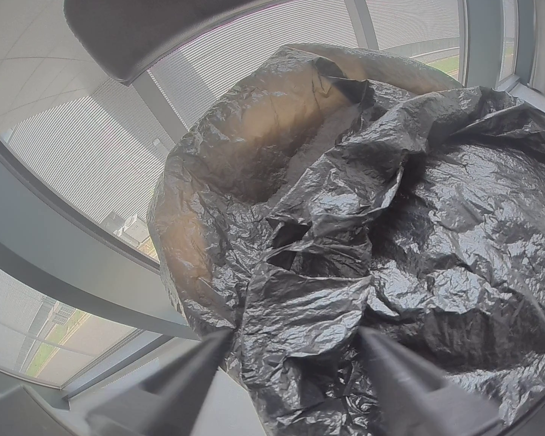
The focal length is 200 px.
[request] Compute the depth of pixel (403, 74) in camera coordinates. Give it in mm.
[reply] About 140 millimeters.
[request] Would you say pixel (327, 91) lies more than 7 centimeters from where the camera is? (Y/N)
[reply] Y.
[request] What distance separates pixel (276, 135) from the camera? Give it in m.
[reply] It's 0.153 meters away.
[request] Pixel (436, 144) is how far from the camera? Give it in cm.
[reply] Estimated at 12.3 centimeters.
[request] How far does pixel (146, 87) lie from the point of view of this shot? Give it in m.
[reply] That's 0.201 meters.
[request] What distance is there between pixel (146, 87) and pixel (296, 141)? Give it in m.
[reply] Around 0.215 meters, point to point.
